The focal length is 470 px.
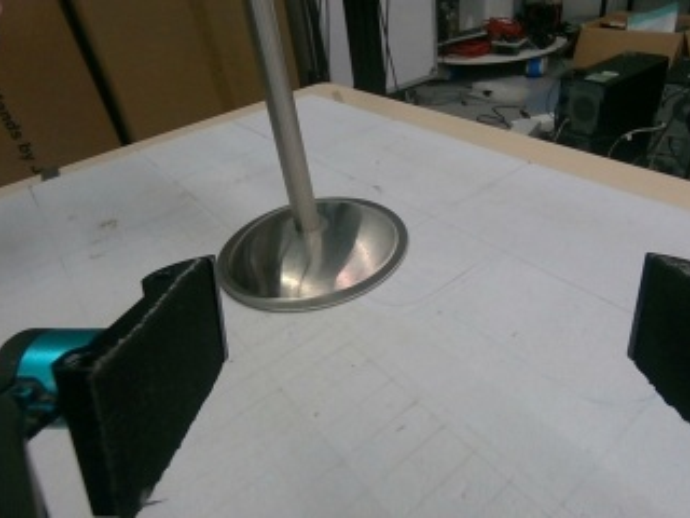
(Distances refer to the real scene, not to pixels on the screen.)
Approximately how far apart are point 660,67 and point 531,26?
5.261ft

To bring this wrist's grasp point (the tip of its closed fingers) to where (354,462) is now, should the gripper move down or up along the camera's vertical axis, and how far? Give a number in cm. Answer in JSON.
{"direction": "down", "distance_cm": 8.5}

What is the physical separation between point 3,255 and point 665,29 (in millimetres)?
2602

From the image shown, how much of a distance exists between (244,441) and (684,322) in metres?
0.201

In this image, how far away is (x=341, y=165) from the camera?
0.484 meters

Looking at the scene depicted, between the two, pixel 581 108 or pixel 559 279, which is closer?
pixel 559 279

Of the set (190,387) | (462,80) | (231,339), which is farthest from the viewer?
(462,80)

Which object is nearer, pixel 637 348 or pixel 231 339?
pixel 637 348

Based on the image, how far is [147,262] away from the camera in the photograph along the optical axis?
385 mm

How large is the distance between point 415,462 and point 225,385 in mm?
114

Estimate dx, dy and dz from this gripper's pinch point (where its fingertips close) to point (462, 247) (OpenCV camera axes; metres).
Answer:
(0.069, -0.015, 0.222)

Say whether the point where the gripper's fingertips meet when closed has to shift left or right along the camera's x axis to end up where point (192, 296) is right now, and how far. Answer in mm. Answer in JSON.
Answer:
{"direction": "left", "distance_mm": 43}

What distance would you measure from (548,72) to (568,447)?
2960 mm

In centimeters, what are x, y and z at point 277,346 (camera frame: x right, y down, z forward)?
(-4.0, 5.2, 28.1)

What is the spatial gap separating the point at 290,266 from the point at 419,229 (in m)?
0.104

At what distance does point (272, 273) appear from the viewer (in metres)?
0.332

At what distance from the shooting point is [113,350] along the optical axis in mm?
63

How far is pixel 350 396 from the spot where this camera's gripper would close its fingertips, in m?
0.146

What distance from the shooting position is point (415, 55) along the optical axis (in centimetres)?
267.6

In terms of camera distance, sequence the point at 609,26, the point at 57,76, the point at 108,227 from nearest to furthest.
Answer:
1. the point at 108,227
2. the point at 57,76
3. the point at 609,26

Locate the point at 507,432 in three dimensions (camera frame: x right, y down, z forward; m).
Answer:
(0.075, 0.079, 0.209)

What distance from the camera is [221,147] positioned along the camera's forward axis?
57.8 cm

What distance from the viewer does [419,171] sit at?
0.445 m

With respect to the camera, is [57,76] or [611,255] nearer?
[611,255]

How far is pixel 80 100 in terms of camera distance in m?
1.738

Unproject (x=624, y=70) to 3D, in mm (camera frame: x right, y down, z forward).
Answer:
(883, -597, 1415)

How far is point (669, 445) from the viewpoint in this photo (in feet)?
0.626
